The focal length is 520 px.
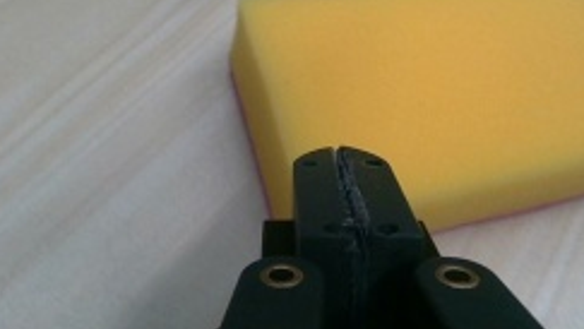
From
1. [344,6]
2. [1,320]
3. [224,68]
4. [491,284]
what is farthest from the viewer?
[224,68]

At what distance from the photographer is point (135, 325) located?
0.13 m

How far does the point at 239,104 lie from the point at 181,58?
2.5 centimetres

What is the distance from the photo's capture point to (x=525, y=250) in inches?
5.77

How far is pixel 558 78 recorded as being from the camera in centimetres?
14.1

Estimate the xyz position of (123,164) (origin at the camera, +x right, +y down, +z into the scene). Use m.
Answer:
(-0.047, 0.000, 0.145)

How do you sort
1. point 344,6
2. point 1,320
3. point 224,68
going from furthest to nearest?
point 224,68, point 344,6, point 1,320

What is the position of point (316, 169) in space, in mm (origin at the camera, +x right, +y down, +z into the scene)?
(4, 1, 96)

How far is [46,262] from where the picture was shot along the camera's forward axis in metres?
0.13

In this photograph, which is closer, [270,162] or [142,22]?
[270,162]

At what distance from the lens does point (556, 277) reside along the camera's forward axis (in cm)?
14.4

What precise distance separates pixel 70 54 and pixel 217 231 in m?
0.07

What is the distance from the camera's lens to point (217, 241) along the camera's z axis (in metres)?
0.14

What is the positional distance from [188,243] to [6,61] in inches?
3.23

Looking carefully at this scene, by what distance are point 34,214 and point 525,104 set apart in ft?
0.43

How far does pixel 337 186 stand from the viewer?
3.56 inches

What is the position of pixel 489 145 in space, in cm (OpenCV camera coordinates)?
(4.8, -0.5, 12.8)

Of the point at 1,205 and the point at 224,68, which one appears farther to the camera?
the point at 224,68

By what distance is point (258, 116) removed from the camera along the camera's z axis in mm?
140

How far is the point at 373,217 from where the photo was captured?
8.0 centimetres

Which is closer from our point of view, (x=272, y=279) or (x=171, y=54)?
(x=272, y=279)

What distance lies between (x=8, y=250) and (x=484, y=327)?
11.7cm
